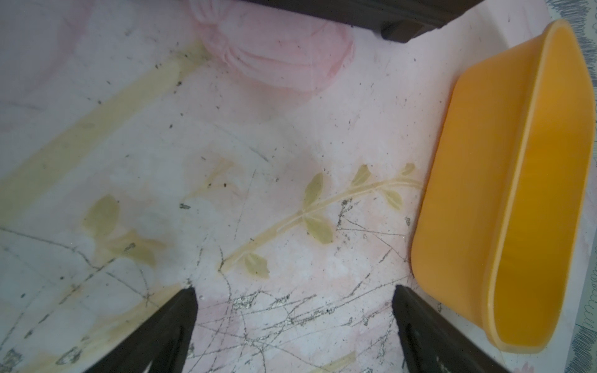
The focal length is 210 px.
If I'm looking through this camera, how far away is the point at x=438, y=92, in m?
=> 0.203 metres.
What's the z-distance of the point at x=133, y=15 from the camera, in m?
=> 0.097 metres.
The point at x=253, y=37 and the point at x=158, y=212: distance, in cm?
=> 10.5 centimetres.
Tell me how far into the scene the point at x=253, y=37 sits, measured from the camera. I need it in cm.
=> 12.2 centimetres.
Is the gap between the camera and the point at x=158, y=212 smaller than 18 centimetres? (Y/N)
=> Y.
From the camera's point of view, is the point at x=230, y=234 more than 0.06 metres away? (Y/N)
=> Y.
